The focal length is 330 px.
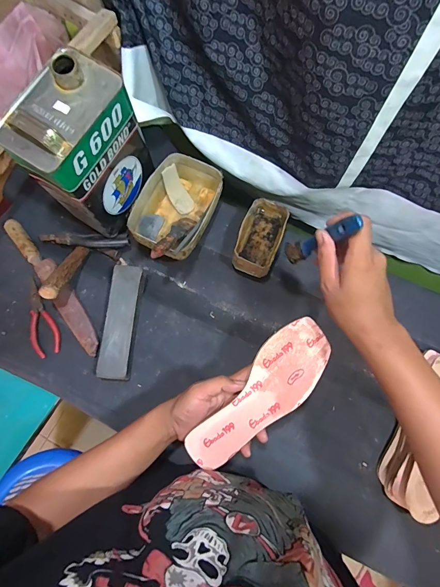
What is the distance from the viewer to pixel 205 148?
766mm

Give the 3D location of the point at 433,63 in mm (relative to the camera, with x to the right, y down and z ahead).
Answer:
(279, -299, 433)

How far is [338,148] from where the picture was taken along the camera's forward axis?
0.60 meters

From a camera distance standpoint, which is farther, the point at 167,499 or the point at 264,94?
the point at 264,94

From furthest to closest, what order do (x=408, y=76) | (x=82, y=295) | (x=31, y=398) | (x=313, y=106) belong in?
1. (x=31, y=398)
2. (x=82, y=295)
3. (x=313, y=106)
4. (x=408, y=76)

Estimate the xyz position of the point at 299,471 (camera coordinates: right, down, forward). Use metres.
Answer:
(0.130, 0.290, 0.541)

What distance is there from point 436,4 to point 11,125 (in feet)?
1.73

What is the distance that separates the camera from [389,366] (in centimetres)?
34.6

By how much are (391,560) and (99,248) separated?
715 mm

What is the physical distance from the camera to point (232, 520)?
327 mm

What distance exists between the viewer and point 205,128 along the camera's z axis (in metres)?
0.74

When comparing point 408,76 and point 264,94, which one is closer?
point 408,76

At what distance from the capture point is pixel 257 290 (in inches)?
25.25

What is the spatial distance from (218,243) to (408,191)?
1.365 feet

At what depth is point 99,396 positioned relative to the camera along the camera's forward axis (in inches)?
22.65

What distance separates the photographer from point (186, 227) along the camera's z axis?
606mm

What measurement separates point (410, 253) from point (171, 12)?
76.0 cm

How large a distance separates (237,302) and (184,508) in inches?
14.88

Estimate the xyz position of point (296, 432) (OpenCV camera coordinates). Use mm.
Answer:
(129, 234, 562)

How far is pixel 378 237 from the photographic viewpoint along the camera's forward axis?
0.84 metres

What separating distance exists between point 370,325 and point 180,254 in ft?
1.09

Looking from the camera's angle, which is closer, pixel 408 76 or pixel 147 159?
pixel 408 76

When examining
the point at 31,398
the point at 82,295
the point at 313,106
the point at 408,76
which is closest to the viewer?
the point at 408,76
